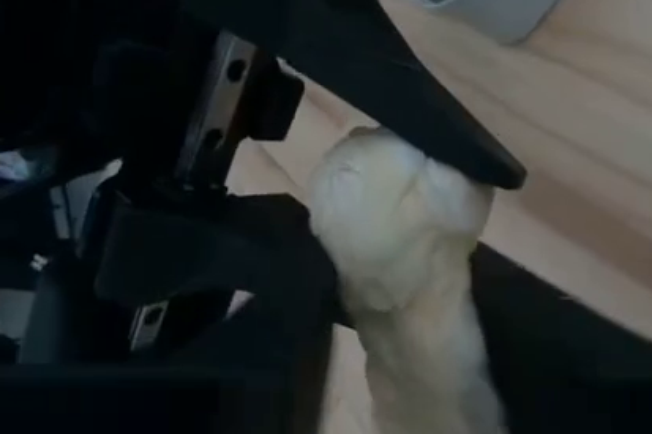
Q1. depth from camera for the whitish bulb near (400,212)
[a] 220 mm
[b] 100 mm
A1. [b] 100 mm

